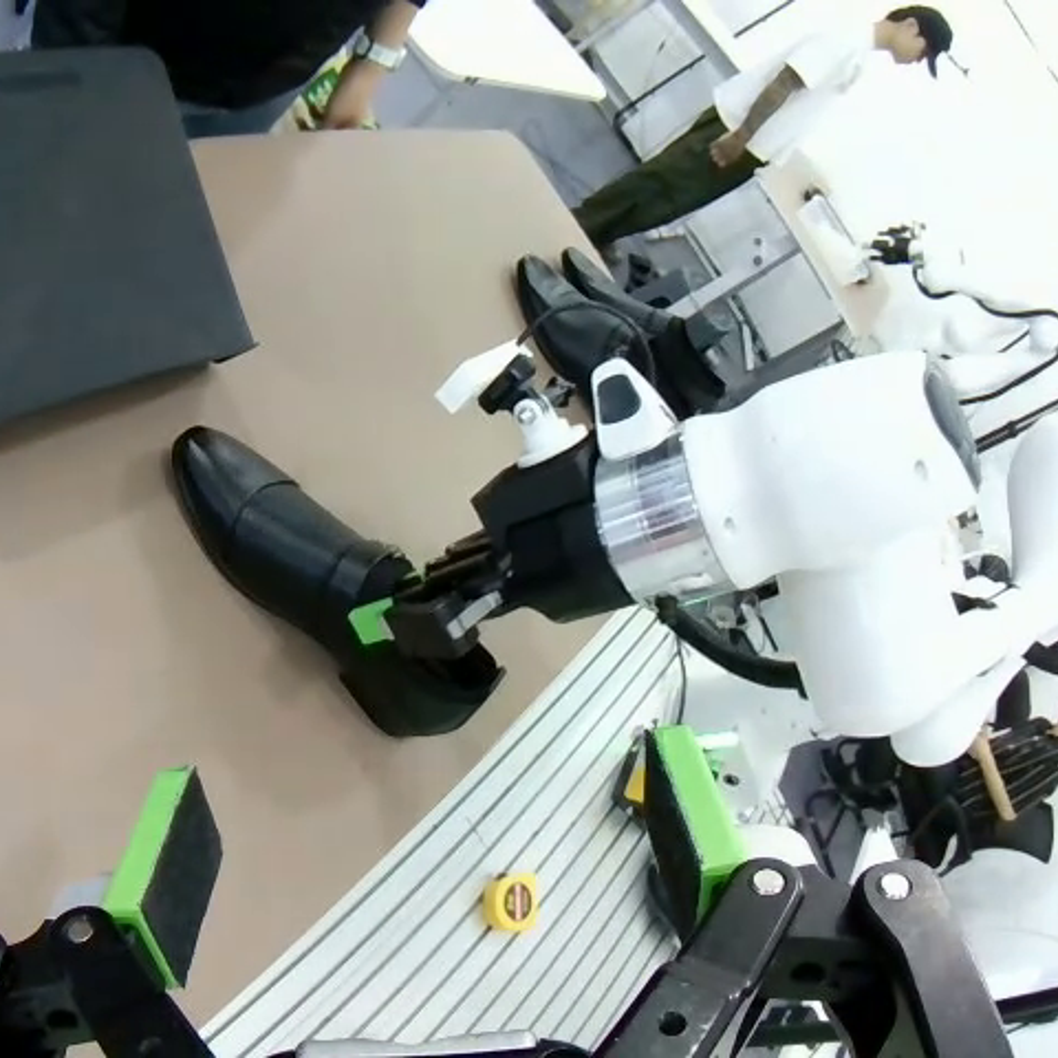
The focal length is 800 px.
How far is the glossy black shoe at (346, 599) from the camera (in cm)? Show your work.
Physical size ~ 27.1 cm
Opposite edges: (179, 437), (469, 718)
Apparent size = sqrt((469 - 179)**2 + (718 - 437)**2) = 404 px
Distance from the camera = focal length * physical size / apparent size = 800 * 27.1 / 404 = 53.7 cm
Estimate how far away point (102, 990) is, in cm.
8.5
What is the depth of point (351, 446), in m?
0.65
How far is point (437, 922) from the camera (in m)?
0.70
